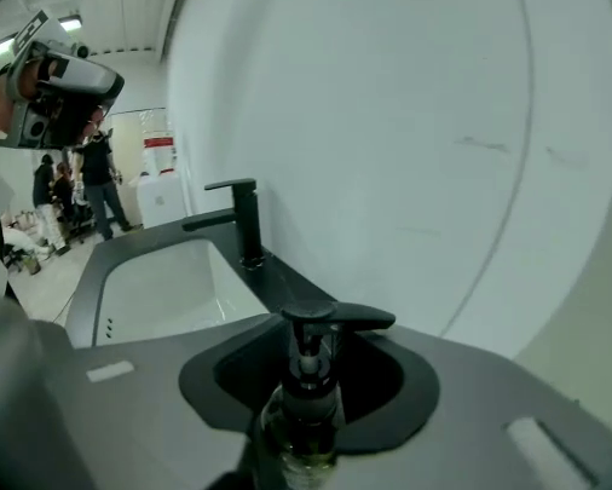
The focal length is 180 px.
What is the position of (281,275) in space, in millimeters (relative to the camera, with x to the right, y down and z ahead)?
(-52, 63, 379)

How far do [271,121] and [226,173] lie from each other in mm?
312

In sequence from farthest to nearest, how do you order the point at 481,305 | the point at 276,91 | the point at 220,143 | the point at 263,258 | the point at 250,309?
the point at 220,143 > the point at 263,258 > the point at 250,309 > the point at 276,91 > the point at 481,305

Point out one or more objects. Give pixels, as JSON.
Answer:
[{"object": "clear pump bottle", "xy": [307, 433]}]

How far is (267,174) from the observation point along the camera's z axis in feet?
1.193

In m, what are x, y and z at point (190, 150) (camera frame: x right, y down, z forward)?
(-0.690, -0.536, 0.898)

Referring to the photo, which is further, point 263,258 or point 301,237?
point 263,258

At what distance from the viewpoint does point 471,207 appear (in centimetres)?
13.0

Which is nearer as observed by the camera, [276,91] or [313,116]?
[313,116]

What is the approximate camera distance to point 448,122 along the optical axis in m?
0.116

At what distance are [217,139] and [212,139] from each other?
6.0 centimetres

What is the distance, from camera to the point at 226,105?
1.379 ft

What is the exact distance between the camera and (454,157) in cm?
12.6

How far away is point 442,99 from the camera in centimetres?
11.0

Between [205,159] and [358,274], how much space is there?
79.7 cm

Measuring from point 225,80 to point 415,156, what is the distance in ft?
1.860

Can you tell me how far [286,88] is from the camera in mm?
243

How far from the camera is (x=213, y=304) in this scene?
0.500m
